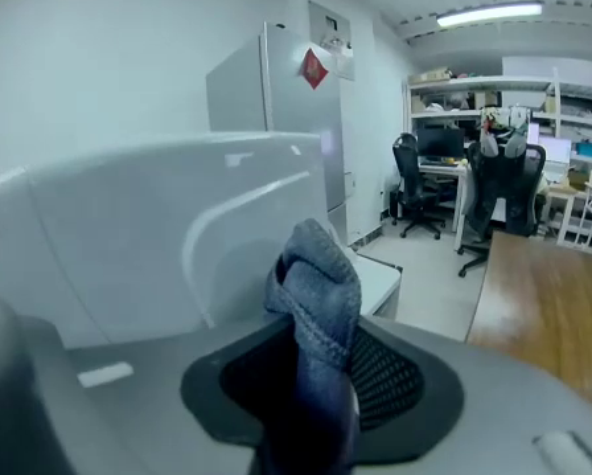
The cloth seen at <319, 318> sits 0.09 metres from the camera.
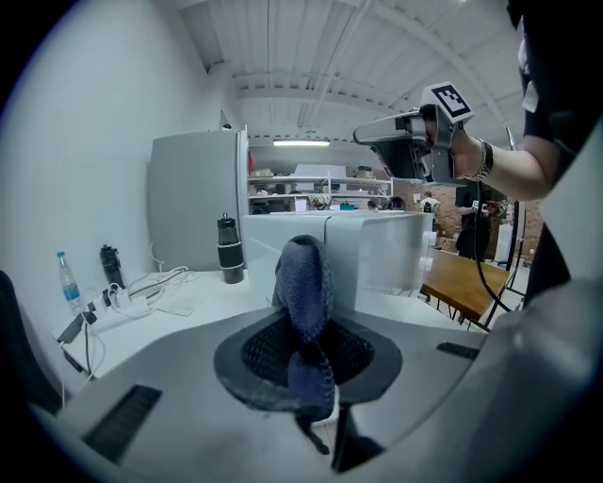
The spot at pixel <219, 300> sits 0.41 metres from the camera.
